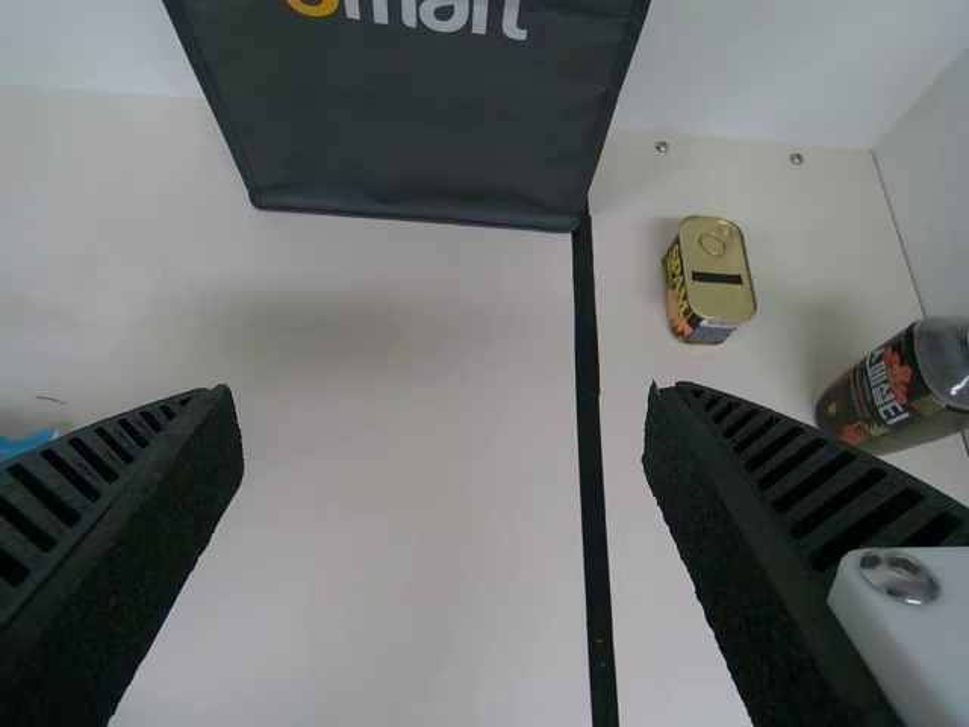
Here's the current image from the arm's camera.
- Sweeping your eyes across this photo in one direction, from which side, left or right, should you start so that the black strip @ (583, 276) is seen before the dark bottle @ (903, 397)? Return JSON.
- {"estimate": "left"}
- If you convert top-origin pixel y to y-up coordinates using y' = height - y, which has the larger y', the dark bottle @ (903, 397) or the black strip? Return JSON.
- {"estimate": "the black strip"}
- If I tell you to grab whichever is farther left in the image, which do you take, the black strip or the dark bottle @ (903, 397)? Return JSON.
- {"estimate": "the black strip"}
